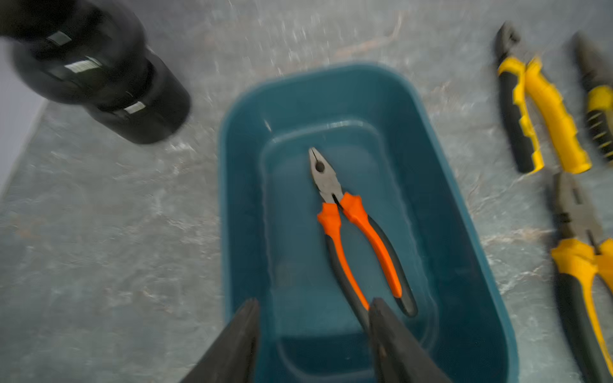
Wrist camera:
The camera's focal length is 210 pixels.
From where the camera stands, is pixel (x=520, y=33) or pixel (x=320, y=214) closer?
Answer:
Pixel (x=320, y=214)
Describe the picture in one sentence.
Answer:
A pair of orange and black pliers lies in a blue-green tray on a mottled grey surface, with yellow and black pliers to the right and a dark rounded object at the upper left.
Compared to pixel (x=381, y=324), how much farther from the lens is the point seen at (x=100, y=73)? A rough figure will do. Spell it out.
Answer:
Eleven centimetres
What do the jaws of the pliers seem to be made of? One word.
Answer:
Metal
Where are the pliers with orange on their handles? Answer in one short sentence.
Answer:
They are in the blue-green tray.
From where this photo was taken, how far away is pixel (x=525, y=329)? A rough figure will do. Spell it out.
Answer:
Seventeen centimetres
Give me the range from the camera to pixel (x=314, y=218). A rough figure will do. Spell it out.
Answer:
Twenty-one centimetres
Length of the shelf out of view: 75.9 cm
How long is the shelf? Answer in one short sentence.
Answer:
The shelf is 75.9 cm long.
